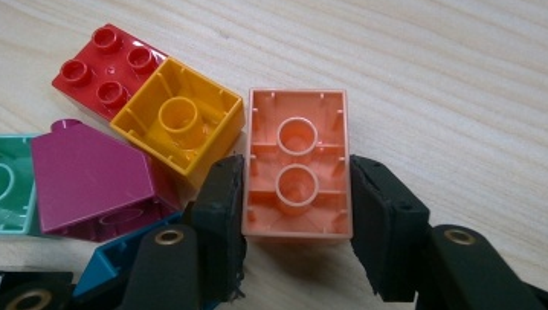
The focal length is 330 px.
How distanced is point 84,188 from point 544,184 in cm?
15.8

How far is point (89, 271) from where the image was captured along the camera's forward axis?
0.079m

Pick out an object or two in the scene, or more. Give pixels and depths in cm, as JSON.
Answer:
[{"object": "red brick", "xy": [104, 64], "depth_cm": 11.8}, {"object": "peach-coloured brick", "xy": [296, 174], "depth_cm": 8.9}, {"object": "yellow brick", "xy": [177, 121], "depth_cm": 11.5}, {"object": "teal brick", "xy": [20, 202], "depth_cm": 10.4}, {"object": "magenta sloped brick", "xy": [89, 173], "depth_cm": 9.1}, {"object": "tabletop", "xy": [477, 69], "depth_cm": 14.3}]

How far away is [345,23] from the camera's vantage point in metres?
0.150

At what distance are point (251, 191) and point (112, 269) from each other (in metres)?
0.038

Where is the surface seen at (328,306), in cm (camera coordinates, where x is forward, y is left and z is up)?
(11.1, -1.8, -5.1)

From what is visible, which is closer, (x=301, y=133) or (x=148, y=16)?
(x=301, y=133)

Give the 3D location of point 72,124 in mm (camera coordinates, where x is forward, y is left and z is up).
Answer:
(100, 62, 9)

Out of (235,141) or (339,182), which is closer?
(339,182)

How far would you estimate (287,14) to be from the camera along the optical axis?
15.1 centimetres

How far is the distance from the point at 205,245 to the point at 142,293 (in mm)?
21

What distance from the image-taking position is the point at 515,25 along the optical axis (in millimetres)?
152

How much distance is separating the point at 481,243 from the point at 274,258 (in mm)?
67

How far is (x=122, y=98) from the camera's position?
0.110 m

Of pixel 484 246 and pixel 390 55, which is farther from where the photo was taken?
pixel 390 55

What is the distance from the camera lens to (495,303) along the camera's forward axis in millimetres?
51

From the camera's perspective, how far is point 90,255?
11.4 cm

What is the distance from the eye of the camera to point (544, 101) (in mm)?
138
